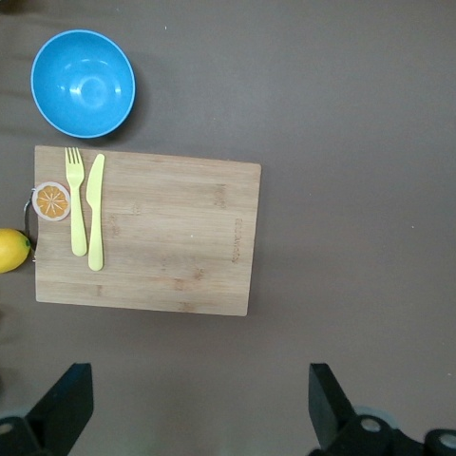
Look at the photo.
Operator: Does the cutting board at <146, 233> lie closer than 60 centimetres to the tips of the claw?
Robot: yes
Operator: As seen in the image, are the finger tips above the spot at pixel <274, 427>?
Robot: yes
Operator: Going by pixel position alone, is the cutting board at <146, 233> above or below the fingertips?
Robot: above
